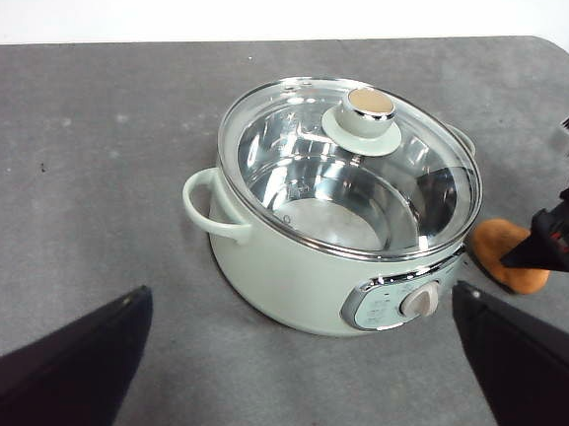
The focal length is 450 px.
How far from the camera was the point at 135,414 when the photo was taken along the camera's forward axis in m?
0.359

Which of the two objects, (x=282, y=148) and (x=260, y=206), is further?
(x=282, y=148)

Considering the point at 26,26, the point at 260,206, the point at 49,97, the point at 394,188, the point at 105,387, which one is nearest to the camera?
the point at 105,387

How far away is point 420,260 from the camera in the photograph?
33.5 centimetres

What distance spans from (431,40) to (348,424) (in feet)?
2.622

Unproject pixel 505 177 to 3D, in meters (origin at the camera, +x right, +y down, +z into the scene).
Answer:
(0.320, -0.051, 0.639)

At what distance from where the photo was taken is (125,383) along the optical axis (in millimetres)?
117

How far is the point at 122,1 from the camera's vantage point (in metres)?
0.685

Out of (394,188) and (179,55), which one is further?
(179,55)

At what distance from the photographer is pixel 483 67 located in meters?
0.866

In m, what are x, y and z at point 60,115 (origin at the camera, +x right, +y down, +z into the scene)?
(-0.285, -0.124, 0.585)

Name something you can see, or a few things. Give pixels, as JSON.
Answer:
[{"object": "glass lid", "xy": [356, 163]}]

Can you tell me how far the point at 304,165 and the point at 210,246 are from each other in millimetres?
139

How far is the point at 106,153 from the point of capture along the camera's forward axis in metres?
0.552

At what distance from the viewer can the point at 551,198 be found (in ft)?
2.040

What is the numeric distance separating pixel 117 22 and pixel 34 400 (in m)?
0.736

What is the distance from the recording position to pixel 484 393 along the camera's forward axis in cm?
11.4

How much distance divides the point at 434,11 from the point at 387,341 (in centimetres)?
72.6
